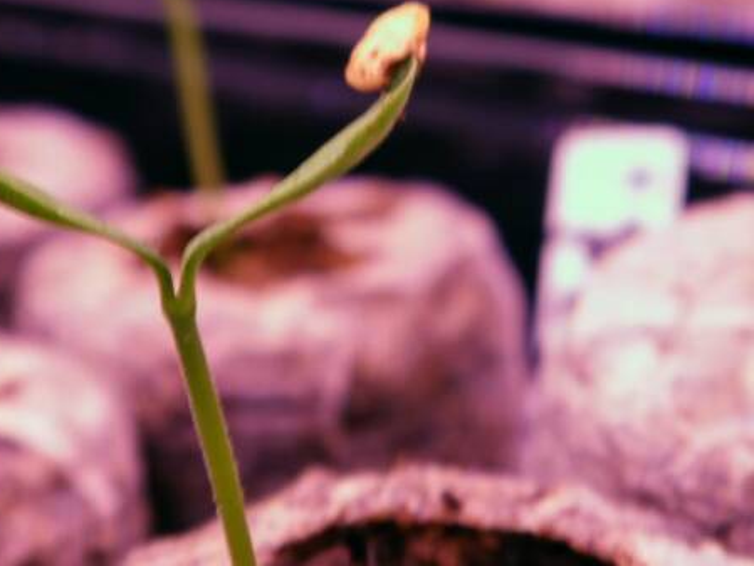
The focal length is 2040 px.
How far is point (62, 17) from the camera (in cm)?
19.7
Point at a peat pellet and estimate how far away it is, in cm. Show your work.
Position in the image: (304, 331)
Opposite edges: (22, 326), (521, 341)
Apparent size = sqrt((521 - 22)^2 + (341 - 326)^2) = 499 px
Actual size ≈ 3.8 cm
Distance from the camera = focal length * actual size / apparent size = 2040 * 3.8 / 499 = 15.5 cm
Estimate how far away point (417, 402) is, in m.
0.154
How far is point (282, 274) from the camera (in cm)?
15.9
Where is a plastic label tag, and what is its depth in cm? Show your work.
Position in the image: (603, 202)
Opposite edges: (536, 323), (657, 126)
Apparent size = sqrt((657 - 536)^2 + (323 - 126)^2) = 231 px
Actual size ≈ 1.6 cm
Distance from the camera = focal length * actual size / apparent size = 2040 * 1.6 / 231 = 14.1 cm
